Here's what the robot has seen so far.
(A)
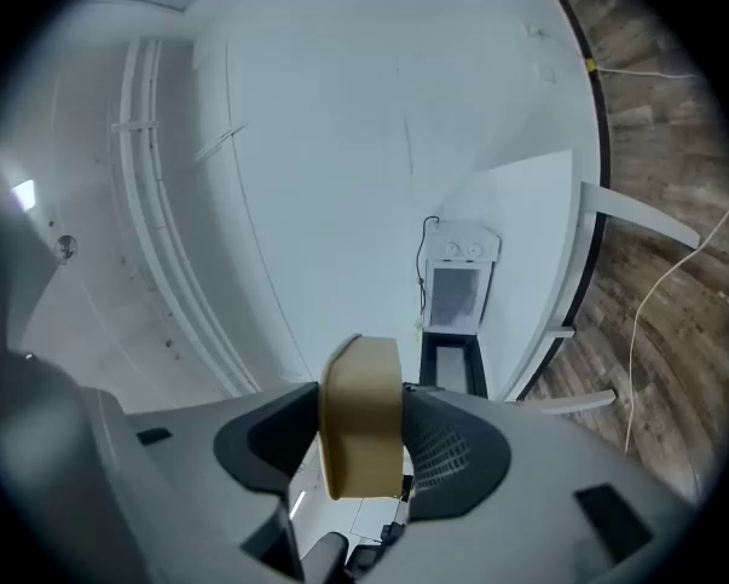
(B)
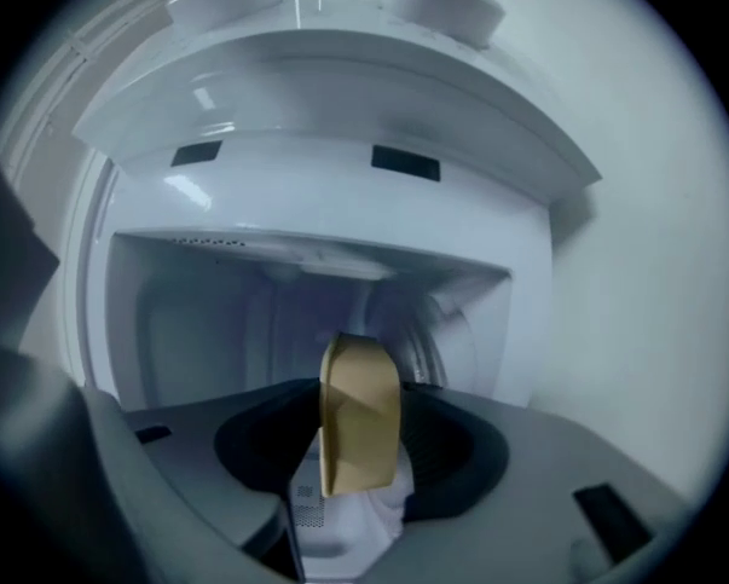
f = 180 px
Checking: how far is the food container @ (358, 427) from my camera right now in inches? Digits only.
3.4
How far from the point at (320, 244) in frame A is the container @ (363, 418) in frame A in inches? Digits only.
46.5
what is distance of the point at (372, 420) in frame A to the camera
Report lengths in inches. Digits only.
3.9
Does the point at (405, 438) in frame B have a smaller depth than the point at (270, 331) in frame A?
yes
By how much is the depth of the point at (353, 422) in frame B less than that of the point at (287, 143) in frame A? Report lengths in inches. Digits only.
31.0
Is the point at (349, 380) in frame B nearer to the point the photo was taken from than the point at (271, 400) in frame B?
no
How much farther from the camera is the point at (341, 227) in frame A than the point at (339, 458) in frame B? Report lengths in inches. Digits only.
39.1
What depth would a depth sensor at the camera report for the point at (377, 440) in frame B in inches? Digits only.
3.4
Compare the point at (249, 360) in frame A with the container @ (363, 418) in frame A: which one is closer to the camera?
container @ (363, 418) in frame A
